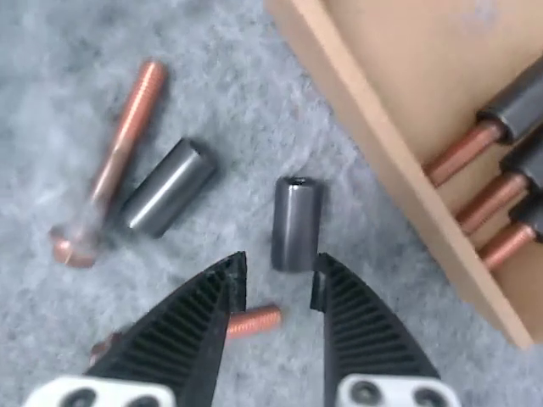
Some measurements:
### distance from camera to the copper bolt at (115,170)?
Around 13.6 cm.

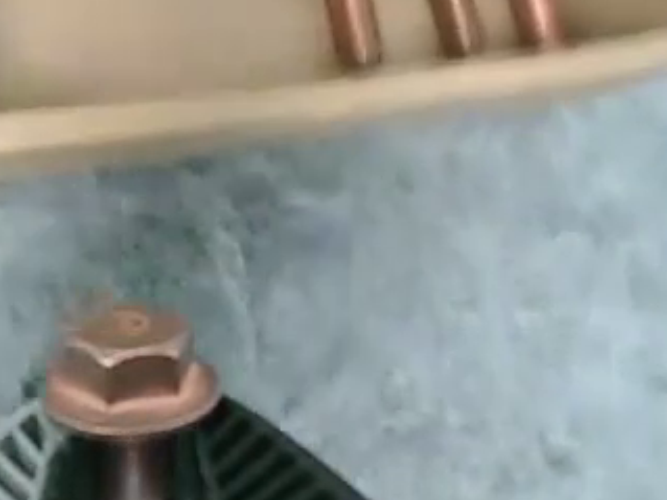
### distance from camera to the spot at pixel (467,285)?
Around 19.9 cm.

